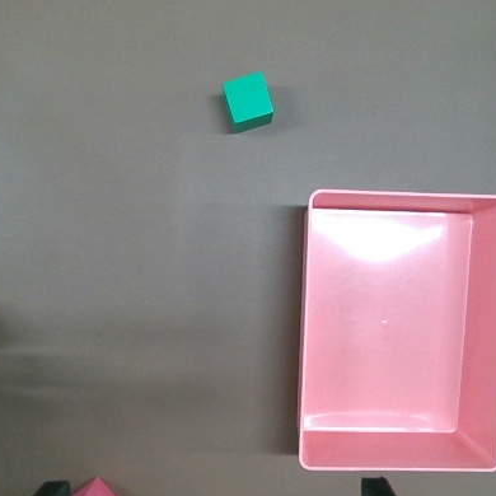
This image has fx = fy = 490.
From the lens, the green cube is about 58 cm away.
The green cube measures 5 cm across.
The depth of the pink bin is 65 cm.
